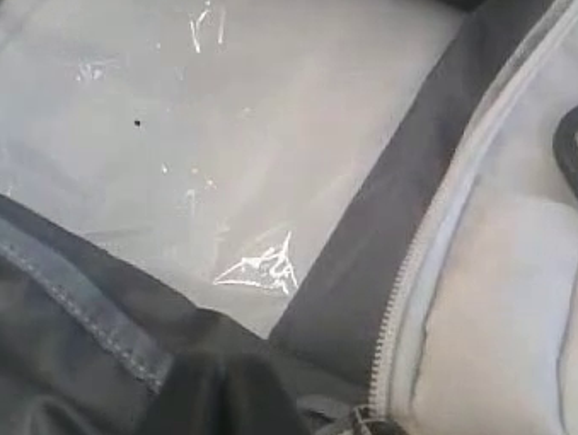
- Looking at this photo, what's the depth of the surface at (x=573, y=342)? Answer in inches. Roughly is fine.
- 8 inches
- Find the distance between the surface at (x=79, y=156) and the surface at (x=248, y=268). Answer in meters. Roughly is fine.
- 0.09 meters
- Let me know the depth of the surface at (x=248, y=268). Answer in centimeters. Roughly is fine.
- 34 centimeters
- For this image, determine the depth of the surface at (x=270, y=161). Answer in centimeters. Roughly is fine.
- 36 centimeters
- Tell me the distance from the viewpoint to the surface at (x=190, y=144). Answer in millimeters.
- 365 millimeters
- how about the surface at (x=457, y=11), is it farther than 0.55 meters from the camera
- no
